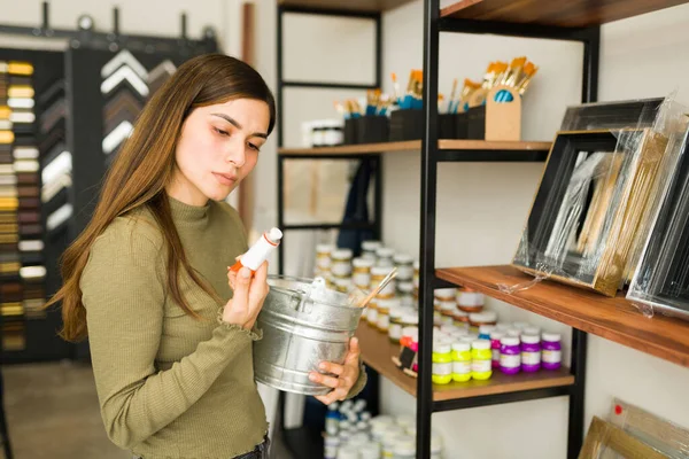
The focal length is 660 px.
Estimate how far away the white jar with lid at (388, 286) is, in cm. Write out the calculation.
Endpoints: (384, 267), (384, 298)
Real size ≈ 11.0 cm
Size in the image = 298 − 267 = 31 px
Depth = focal length × real size / size in the image = 660 × 11.0 / 31 = 234.2 cm
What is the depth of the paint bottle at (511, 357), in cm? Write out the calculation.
Endpoints: (509, 336), (509, 374)
Real size ≈ 9.8 cm
Size in the image = 374 − 336 = 38 px
Depth = focal length × real size / size in the image = 660 × 9.8 / 38 = 170.2 cm
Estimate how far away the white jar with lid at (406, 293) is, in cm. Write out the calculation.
Endpoints: (407, 281), (407, 305)
Real size ≈ 8.4 cm
Size in the image = 305 − 281 = 24 px
Depth = focal length × real size / size in the image = 660 × 8.4 / 24 = 231.0 cm
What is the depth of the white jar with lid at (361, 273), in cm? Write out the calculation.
Endpoints: (363, 257), (358, 288)
Real size ≈ 11.6 cm
Size in the image = √((363 − 358)² + (288 − 257)²) = 31 px
Depth = focal length × real size / size in the image = 660 × 11.6 / 31 = 247.0 cm
